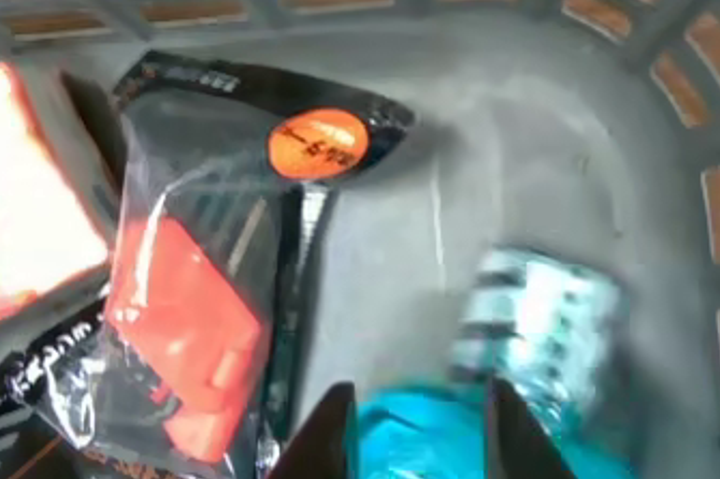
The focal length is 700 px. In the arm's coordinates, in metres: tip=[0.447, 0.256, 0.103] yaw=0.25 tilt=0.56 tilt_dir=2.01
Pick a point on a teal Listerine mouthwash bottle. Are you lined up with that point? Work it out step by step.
Teal Listerine mouthwash bottle: at (544, 301)
Spot straight below the gripper: (455, 337)
Gap right in the image ≈ 0.021 m
Gap up in the image ≈ 0.009 m
Image right, in the arm's axes = (cos(yaw), sin(yaw)) = (cos(0.25), sin(0.25)) = (0.969, 0.247)
Image up, in the arm's axes = (-sin(yaw), cos(yaw)) = (-0.247, 0.969)
Move = gap right × image right + gap up × image up = 0.021 × (0.969, 0.247) + 0.009 × (-0.247, 0.969) = (0.018, 0.014) m
Target = tip + move = (0.447, 0.256) + (0.018, 0.014) = (0.465, 0.270) m
Length of the move = √(0.018² + 0.014²) = 0.023 m
Lined up (within 0.02 m)? 0.023 ≥ 0.02, so no
